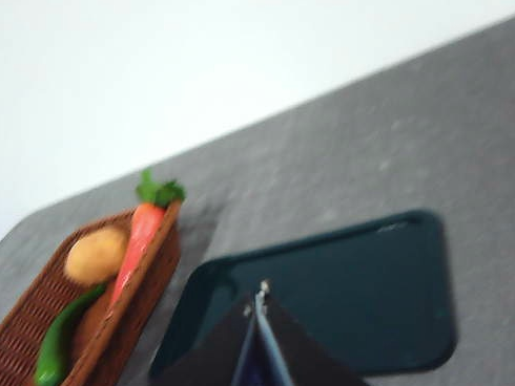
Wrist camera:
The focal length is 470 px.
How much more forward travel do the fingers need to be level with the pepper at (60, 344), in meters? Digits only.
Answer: 0.306
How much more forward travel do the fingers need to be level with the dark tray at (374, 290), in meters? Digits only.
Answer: 0.227
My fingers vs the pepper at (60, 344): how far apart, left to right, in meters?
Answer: left 0.203
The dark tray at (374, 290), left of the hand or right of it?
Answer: right
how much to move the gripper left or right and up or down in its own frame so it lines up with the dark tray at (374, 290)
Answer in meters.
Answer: right 0.094, then down 0.122
